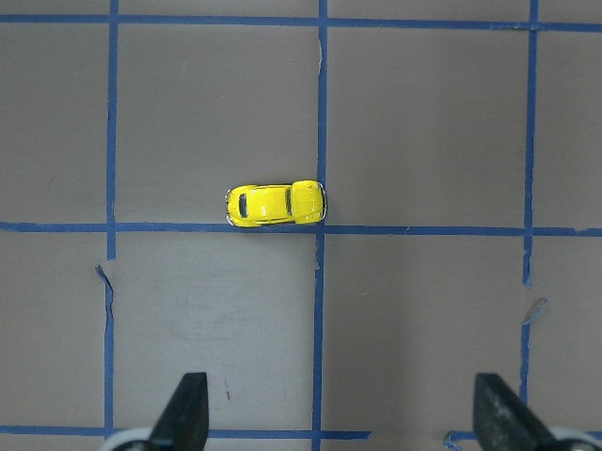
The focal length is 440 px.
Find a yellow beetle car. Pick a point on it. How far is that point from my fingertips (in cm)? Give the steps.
Where the fingertips would meet: pixel (337, 383), depth ≈ 16.0 cm
Yellow beetle car: pixel (254, 206), depth ≈ 46.5 cm
Forward = object depth - fingertip depth = 46.5 - 16.0 = 30.5 cm
Right of the fingertips ≈ -6.6 cm
Down from the fingertips ≈ -7.8 cm
Distance = √(forward² + right² + down²) = √(30.5² + (-6.6)² + (-7.8)²) = 32.2 cm
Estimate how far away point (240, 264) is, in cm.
50.4
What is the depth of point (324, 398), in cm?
50.6
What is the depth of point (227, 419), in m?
0.505
